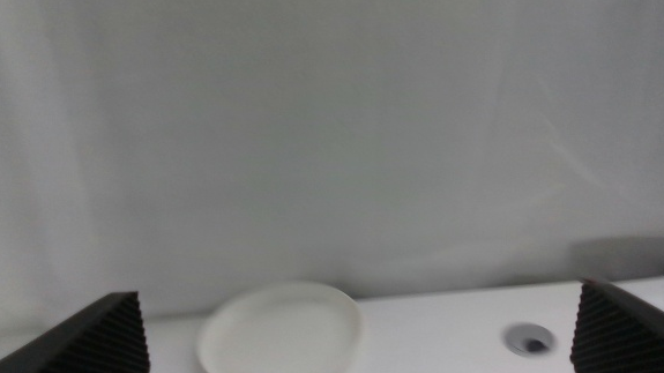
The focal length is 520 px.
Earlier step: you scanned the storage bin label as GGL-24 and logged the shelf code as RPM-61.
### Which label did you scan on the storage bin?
The storage bin label I scanned was GGL-24.

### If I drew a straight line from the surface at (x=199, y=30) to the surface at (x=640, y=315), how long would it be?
523 mm

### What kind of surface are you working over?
I'm working over a plain white, flat surface.

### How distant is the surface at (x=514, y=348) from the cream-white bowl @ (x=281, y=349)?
255 mm

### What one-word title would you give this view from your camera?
Tabletop

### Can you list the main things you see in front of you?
White dish, small grey round object, white surface, grey backdrop, dark gripper fingers

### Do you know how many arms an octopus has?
An octopus has eight arms.

